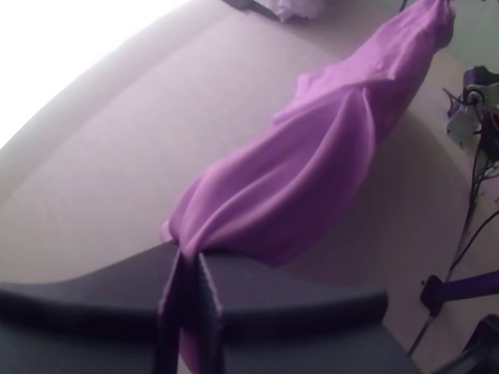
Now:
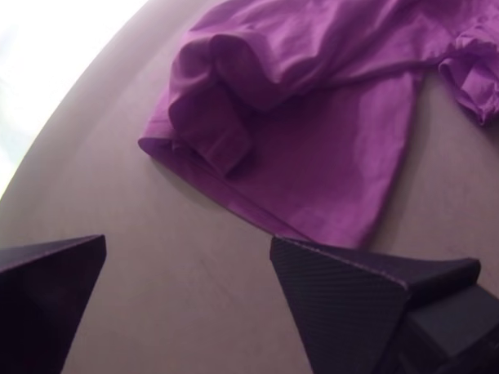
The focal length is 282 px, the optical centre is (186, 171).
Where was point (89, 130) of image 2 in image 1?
[18, 185]
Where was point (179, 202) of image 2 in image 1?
[74, 251]
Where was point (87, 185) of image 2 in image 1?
[15, 228]
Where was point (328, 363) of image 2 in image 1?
on the gripper
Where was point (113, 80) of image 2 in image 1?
[38, 148]
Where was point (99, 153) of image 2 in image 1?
[24, 206]
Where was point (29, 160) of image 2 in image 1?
out of view
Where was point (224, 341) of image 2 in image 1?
hidden
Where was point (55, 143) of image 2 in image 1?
out of view
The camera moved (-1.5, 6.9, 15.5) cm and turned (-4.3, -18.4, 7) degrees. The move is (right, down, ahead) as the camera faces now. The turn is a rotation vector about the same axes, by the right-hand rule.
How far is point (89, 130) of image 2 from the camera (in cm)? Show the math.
In image 1: (18, 185)
Lens distortion: too large to triangulate
Depth: about 34.8 cm
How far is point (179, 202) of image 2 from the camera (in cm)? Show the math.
In image 1: (74, 251)
Lens distortion: too large to triangulate
Depth: about 25.3 cm
